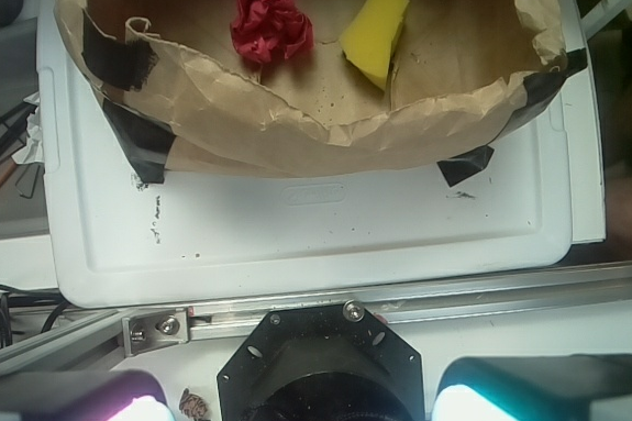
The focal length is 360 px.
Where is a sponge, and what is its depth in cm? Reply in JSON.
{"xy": [375, 39], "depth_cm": 24.5}
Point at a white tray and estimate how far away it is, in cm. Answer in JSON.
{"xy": [307, 228], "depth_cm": 28.5}
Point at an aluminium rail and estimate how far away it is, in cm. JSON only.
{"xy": [395, 308], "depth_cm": 28.5}
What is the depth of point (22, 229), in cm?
29.5
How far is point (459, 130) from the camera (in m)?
0.16
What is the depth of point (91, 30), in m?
0.14
